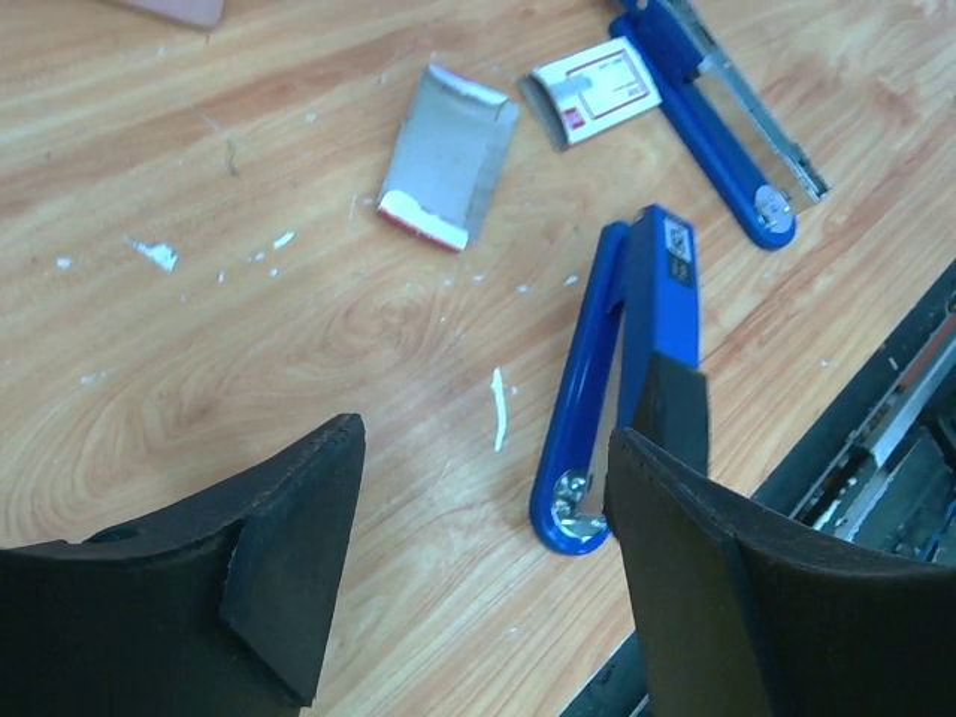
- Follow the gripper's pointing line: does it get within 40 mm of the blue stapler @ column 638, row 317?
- no
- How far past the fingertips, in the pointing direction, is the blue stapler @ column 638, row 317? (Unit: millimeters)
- Looks like 80 mm.
